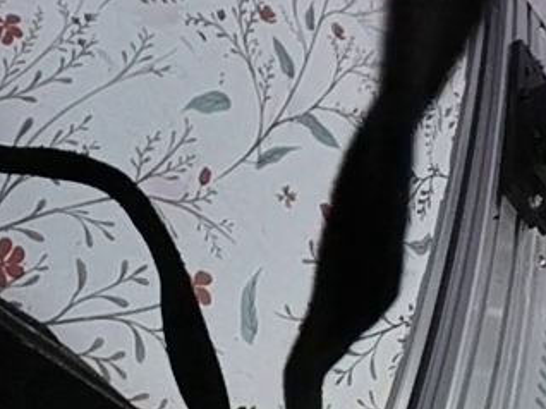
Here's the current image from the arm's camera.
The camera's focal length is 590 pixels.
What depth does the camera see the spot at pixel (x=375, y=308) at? Its depth is about 30.0 cm.
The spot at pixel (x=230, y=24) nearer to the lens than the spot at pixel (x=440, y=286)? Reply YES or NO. YES
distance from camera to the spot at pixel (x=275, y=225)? Depth: 25.9 cm.
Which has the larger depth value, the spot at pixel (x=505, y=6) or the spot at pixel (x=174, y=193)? I'd go with the spot at pixel (x=505, y=6).
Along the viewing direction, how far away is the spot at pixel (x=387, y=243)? Looks like 32.5 cm.
